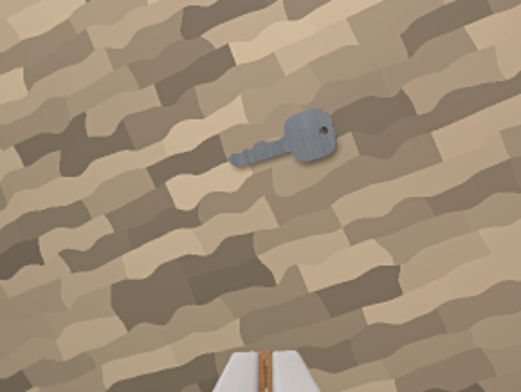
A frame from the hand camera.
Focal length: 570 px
[request] Tell me the distance between the camera and the key at <294, 139>. Measure in mm. Number only.
[reply] 272
[request] Please determine how far apart point <379, 134> and the key at <294, 139> are. Measure in mm. Number only.
[reply] 40
[request] What's the spatial distance between point <366, 145> and point <5, 24> (mm)? Number only.
[reply] 200
